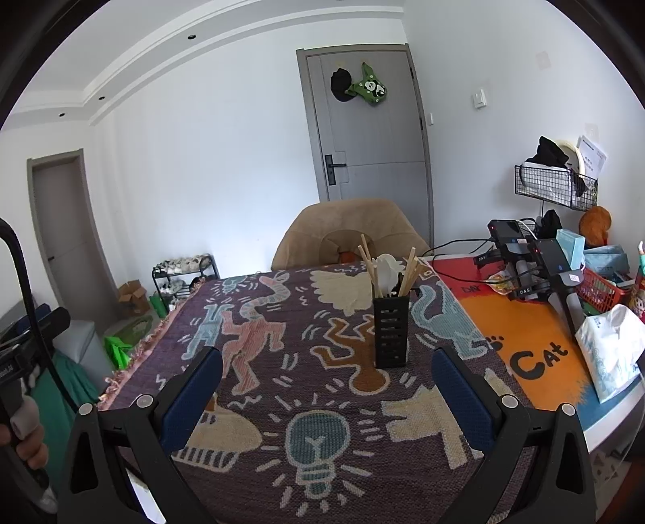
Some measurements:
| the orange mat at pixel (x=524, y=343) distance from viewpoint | 319 mm |
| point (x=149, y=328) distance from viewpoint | 1929 mm |
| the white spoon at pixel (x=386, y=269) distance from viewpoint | 343 mm |
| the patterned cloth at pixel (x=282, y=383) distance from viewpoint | 345 mm |
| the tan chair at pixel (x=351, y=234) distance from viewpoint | 887 mm |
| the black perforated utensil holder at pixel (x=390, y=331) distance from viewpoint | 320 mm |
